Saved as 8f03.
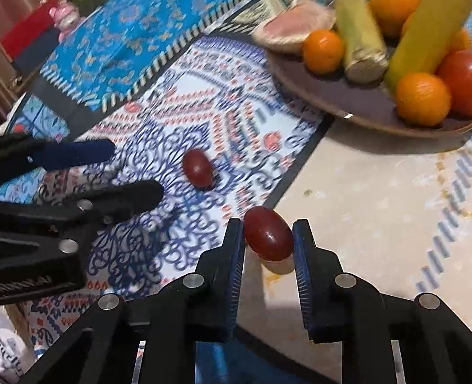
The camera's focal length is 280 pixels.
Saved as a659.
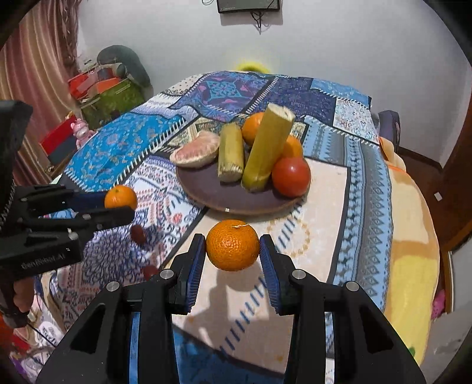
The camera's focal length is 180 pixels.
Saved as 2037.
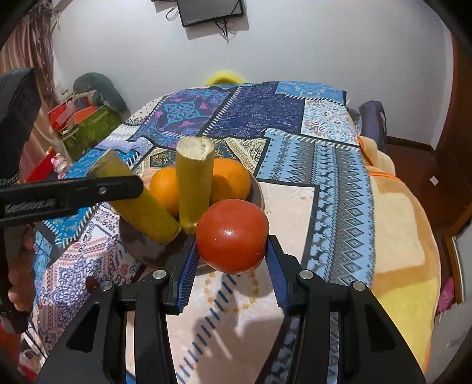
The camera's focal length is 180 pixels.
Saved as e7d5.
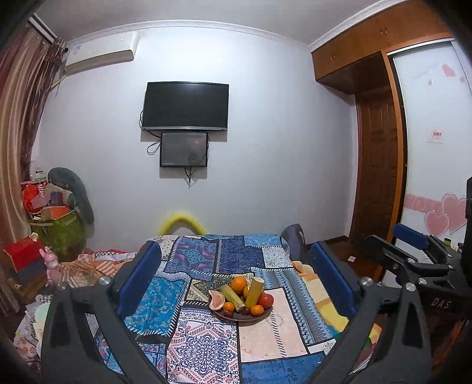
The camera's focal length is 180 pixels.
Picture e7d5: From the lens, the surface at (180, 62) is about 1.33m away.
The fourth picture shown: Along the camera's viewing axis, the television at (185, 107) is 1.35m out.
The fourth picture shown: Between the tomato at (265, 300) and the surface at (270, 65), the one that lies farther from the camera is the surface at (270, 65).
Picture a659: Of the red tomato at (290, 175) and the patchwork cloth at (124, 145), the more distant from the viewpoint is the patchwork cloth.
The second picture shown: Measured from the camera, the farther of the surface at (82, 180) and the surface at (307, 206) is the surface at (82, 180).
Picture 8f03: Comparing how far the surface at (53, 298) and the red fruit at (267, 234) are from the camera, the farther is the surface at (53, 298).
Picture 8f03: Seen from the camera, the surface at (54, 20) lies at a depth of 0.65m.
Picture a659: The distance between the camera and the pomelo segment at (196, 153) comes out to 0.26m.
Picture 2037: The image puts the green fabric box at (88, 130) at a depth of 1.03m.
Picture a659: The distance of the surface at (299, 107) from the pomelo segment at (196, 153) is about 0.30m.
